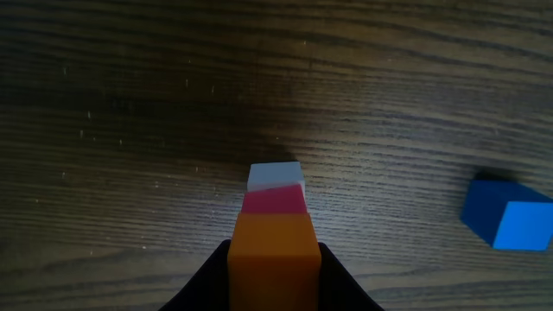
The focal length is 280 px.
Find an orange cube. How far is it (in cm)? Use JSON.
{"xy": [273, 250], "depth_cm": 8.1}
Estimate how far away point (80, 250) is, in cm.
16.7
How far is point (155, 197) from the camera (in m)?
0.156
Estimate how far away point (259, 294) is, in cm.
8.0
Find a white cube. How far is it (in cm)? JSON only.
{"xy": [275, 175], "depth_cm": 13.3}
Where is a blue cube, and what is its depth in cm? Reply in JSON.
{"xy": [508, 214], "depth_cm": 13.0}
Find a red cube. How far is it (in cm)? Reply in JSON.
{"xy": [274, 199], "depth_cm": 11.3}
